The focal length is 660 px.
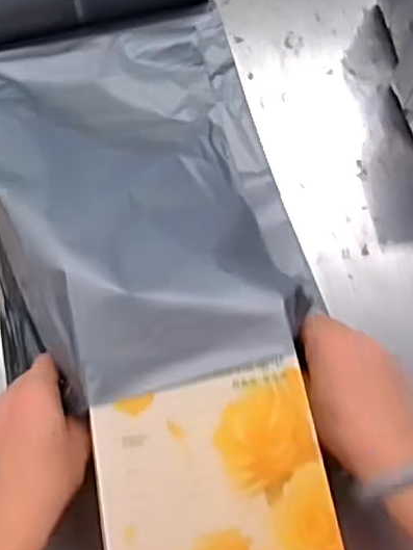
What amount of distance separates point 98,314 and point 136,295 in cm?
2.6

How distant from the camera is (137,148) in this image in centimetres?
51.0

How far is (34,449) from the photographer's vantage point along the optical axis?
0.391m

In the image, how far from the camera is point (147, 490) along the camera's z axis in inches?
14.95

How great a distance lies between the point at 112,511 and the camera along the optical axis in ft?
1.237

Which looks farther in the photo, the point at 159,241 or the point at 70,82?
the point at 70,82

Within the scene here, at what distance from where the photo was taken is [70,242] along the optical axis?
0.421m

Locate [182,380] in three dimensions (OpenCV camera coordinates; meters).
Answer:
(-0.015, 0.061, 0.398)

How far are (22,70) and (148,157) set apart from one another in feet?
0.479

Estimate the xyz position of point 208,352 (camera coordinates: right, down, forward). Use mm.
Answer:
(0, 46, 404)

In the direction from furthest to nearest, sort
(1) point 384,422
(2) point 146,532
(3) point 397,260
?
(3) point 397,260
(1) point 384,422
(2) point 146,532

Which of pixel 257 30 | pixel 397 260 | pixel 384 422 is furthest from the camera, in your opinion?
pixel 257 30

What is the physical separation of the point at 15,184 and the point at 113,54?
18.5 cm

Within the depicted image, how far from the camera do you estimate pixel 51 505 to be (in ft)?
1.250

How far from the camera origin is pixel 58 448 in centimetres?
39.7

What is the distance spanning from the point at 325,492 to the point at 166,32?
405 mm

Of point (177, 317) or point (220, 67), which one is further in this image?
point (220, 67)

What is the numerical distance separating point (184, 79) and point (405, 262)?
238 mm

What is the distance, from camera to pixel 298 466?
39.1cm

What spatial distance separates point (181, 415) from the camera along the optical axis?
392 mm

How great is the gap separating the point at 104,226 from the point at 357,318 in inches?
8.03

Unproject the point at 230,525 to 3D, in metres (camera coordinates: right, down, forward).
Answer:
(0.012, 0.136, 0.379)

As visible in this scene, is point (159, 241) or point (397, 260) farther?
point (397, 260)
